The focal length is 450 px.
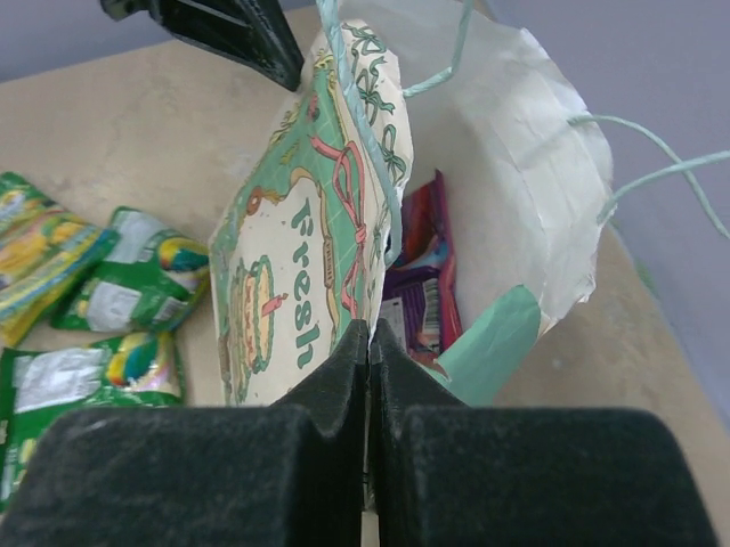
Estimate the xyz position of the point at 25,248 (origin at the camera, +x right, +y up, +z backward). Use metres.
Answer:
(-0.325, 0.029, -0.414)

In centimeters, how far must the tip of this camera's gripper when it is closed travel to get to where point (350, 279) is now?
3.6

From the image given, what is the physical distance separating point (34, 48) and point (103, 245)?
1.092 feet

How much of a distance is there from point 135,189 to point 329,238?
0.38 metres

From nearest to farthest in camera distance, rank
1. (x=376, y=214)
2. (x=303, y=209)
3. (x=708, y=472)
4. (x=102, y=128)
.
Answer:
(x=376, y=214) < (x=303, y=209) < (x=708, y=472) < (x=102, y=128)

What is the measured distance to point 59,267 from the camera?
0.41 meters

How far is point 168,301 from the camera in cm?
38.1

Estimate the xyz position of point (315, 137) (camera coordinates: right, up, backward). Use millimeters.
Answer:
(-28, 69, -218)

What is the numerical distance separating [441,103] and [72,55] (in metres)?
0.56

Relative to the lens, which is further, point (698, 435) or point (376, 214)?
point (698, 435)

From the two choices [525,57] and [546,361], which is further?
[546,361]

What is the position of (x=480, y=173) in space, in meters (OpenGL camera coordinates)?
(0.069, 0.068, -0.286)

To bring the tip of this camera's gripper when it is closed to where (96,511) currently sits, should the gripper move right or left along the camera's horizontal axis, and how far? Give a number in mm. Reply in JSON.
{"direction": "left", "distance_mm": 18}

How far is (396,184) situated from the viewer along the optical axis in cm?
14.9

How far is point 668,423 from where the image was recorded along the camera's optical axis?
0.38 meters

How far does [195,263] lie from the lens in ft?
1.30

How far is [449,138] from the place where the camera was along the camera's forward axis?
28.3 centimetres

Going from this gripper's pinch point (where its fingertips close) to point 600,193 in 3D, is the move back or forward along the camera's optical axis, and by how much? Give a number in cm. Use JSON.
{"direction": "forward", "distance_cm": 8.7}

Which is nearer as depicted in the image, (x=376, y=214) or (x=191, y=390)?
(x=376, y=214)

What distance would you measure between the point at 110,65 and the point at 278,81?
0.46 m

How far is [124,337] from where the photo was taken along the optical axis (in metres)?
0.41

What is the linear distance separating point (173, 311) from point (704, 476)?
1.523 feet

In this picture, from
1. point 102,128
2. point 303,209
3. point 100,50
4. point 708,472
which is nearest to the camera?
point 303,209

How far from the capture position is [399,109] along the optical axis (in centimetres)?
16.0

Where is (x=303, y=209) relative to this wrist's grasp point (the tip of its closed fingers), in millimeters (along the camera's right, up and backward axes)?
(-34, 52, -79)

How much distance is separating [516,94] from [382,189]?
0.15m

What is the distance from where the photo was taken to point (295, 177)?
9.36 inches
